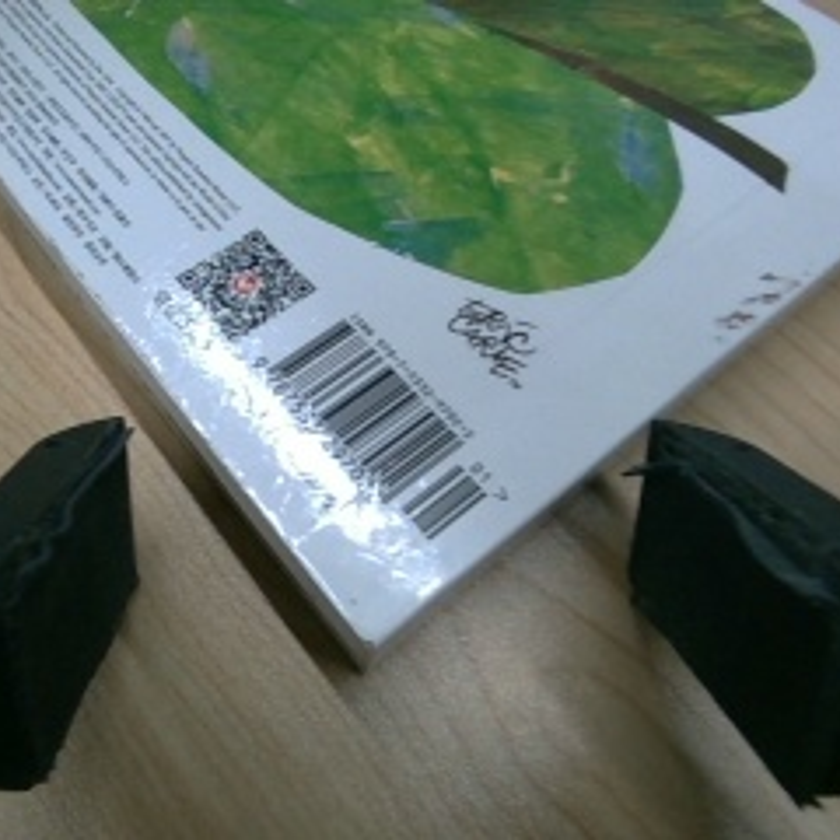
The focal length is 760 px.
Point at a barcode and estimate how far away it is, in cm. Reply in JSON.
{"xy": [348, 393], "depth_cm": 10.4}
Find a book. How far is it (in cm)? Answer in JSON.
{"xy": [425, 222], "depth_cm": 11.6}
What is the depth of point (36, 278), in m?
0.127
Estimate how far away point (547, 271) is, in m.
0.113
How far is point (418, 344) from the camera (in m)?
0.108
